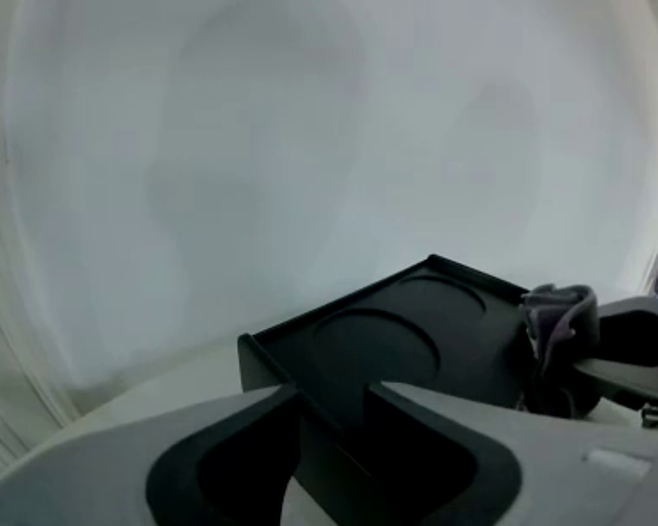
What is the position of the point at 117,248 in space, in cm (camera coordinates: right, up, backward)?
(-22.7, 1.5, -23.1)

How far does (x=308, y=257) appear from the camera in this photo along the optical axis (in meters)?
0.305

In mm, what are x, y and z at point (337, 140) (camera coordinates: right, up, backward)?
(9, 132, -263)

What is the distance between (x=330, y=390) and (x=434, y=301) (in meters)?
0.093

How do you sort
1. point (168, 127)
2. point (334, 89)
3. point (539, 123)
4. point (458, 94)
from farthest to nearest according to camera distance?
point (539, 123) > point (458, 94) > point (334, 89) > point (168, 127)

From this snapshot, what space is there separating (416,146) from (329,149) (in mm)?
114

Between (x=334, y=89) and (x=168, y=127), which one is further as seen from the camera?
(x=334, y=89)

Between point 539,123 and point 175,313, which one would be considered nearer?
point 175,313

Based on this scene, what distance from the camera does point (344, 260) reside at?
323 mm

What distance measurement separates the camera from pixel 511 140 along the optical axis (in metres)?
0.341

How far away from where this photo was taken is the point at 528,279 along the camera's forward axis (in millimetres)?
499

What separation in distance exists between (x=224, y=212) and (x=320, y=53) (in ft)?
0.632

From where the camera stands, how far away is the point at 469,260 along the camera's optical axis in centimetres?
40.1

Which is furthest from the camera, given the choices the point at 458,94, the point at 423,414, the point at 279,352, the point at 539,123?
the point at 539,123

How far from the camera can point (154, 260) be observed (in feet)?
0.819

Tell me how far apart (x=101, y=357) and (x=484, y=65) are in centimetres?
65.4

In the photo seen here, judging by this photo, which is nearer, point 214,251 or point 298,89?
point 298,89

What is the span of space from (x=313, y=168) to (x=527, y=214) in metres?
0.424

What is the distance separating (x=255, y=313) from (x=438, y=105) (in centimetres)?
34.9

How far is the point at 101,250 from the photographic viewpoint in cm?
22.6

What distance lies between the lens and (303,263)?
12.08 inches

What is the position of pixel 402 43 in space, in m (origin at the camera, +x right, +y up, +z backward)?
(0.084, 0.252, -0.237)

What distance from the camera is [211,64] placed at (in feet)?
0.640
